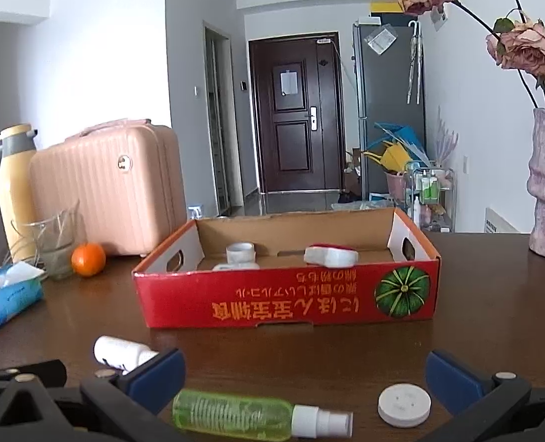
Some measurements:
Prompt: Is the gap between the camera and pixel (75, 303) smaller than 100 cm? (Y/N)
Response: Y

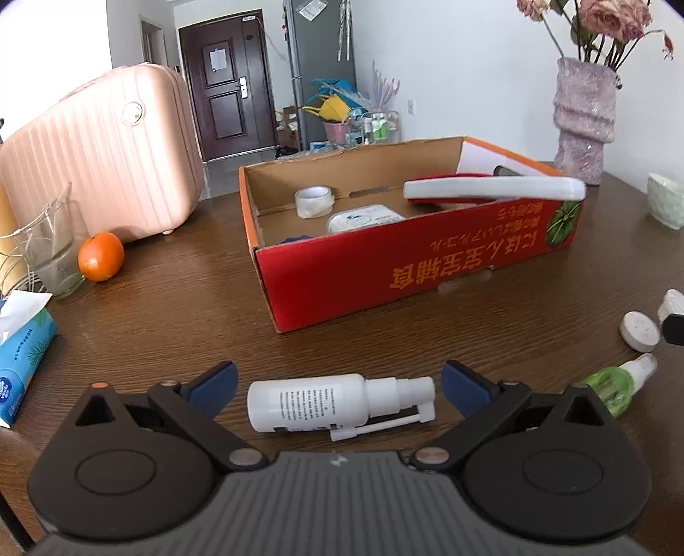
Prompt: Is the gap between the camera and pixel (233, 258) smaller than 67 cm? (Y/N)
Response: Y

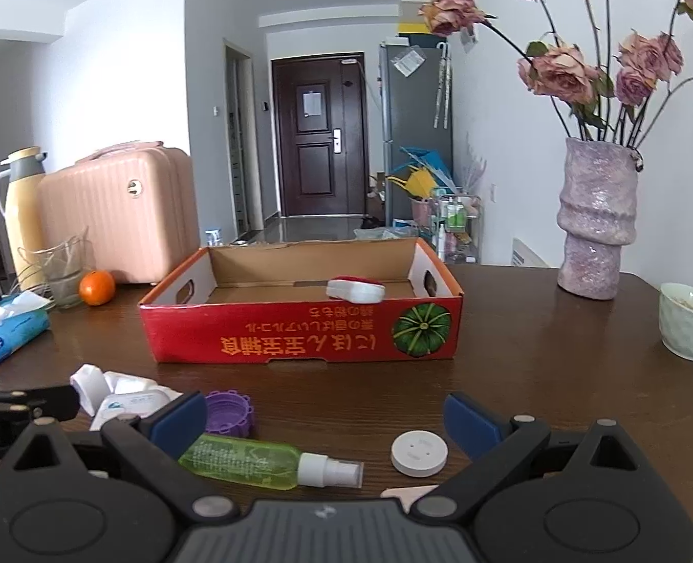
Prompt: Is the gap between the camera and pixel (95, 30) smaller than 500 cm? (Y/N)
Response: Y

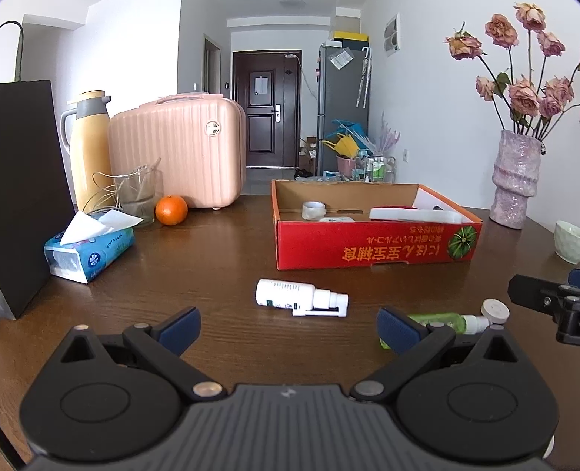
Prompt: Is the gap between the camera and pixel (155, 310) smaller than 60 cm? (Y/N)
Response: Y

